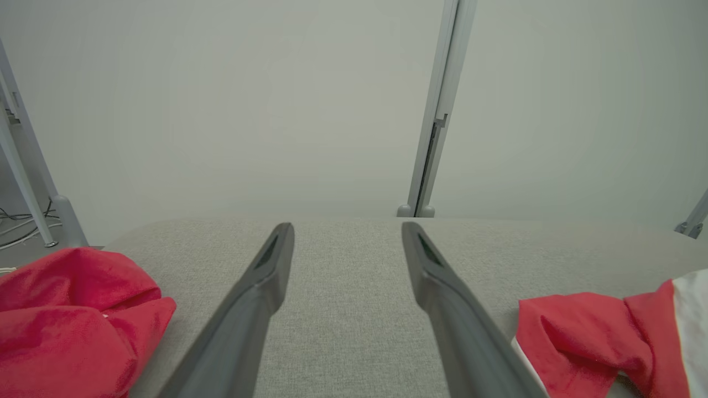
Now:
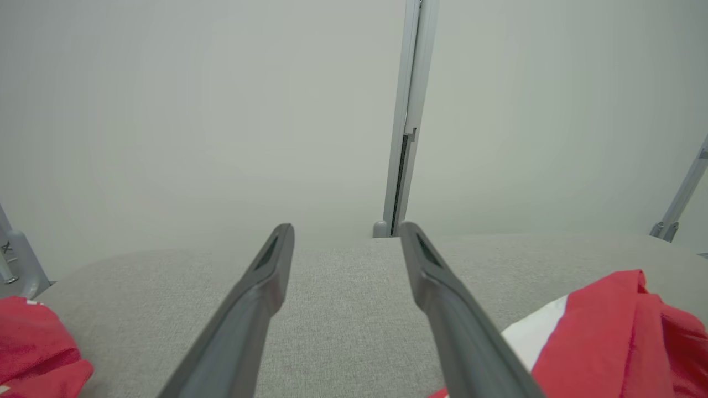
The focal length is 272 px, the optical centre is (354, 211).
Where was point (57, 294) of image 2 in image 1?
[121, 248]
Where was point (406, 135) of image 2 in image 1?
[436, 121]
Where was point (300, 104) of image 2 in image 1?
[335, 86]
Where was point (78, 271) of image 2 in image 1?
[135, 230]
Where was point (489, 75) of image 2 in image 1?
[523, 64]
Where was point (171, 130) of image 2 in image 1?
[212, 106]
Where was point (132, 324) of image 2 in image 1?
[198, 274]
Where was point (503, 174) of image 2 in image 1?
[529, 165]
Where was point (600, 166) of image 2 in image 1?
[628, 162]
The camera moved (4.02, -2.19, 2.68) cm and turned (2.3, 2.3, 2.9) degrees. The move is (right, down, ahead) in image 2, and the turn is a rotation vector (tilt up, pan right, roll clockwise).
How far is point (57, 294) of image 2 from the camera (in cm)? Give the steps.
In image 1: (121, 248)
Lens distortion: too large to triangulate
Estimated depth ≈ 31.3 cm
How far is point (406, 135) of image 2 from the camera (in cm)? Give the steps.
In image 1: (436, 121)
Lens distortion: small
Corrected for the turn = (436, 121) rotated by (-2.3, -2.3, -2.9) degrees = (419, 130)
Disparity in x = 419 − 406 = 13 px
Pixels from centre = 419 − 354 = 65 px
Depth = (focal length × move right − pixels from centre × move ahead) ÷ disparity = (272 × 4.02 − 65 × 2.68) ÷ 13 = (1093.44 − 174.2) ÷ 13 = 919.24 ÷ 13 = 70.7 cm
